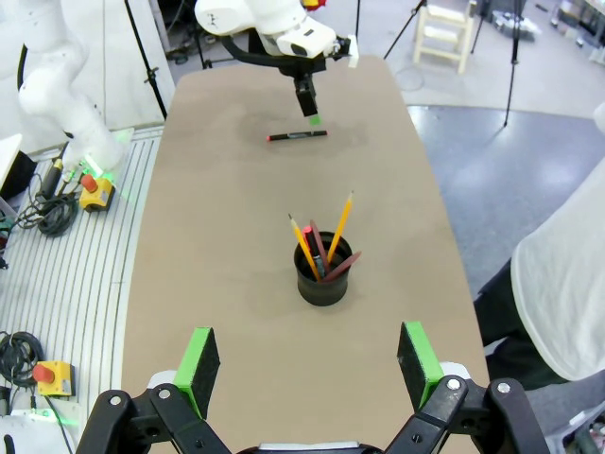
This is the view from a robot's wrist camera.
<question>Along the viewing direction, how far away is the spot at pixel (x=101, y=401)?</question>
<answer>Approximately 0.089 m.</answer>
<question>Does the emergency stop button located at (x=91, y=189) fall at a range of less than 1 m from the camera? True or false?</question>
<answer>True.</answer>
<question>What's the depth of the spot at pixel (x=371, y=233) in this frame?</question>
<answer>Approximately 0.609 m.</answer>
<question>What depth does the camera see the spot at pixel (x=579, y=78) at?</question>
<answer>Approximately 2.492 m.</answer>
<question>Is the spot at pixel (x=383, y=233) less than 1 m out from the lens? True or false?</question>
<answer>True.</answer>
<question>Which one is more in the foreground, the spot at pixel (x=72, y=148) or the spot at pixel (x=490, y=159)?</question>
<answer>The spot at pixel (x=72, y=148).</answer>
